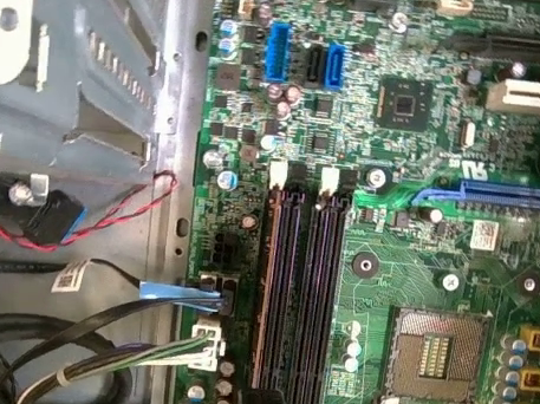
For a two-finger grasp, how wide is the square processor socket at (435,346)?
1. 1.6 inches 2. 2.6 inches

1

